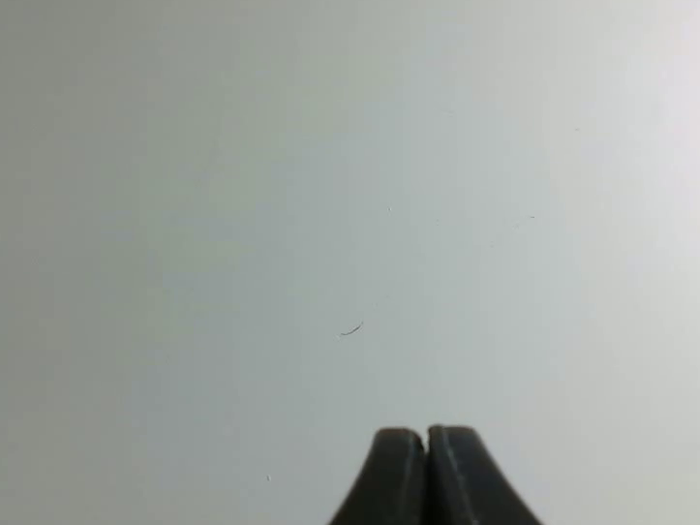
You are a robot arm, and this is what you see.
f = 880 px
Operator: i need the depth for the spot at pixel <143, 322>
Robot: 63.0 cm.
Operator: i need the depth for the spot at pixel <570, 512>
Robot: 62.9 cm.
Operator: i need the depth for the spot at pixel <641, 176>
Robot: 66.1 cm.
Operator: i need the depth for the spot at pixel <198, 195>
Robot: 64.3 cm.
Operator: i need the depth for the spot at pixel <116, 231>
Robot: 63.7 cm.
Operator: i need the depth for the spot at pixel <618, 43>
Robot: 67.3 cm.
